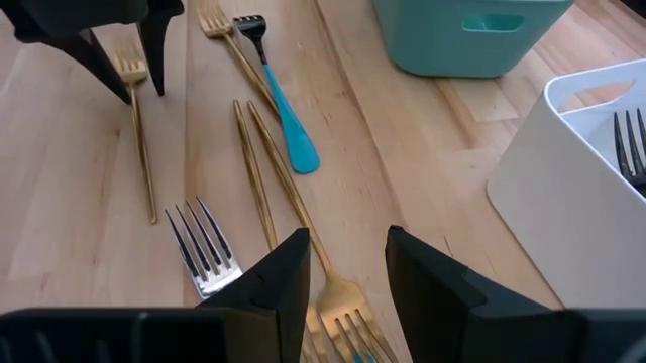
What's the vertical misalignment between the gripper heading and the blue-handled utensil at x=249, y=24, seen in the wrist cam in millimeters? Digits only. Count up as positive.
=> 87
Measure the gap from the fingertips to the silver fork at x=216, y=271. (Unit: millimeters) Digits only.
=> 108
Which way is the blue-handled utensil at x=249, y=24, left or right of the gripper jaws?
=> left
Is the smooth blue plastic handle at x=301, y=150 leftwards compared to the claw?
=> yes
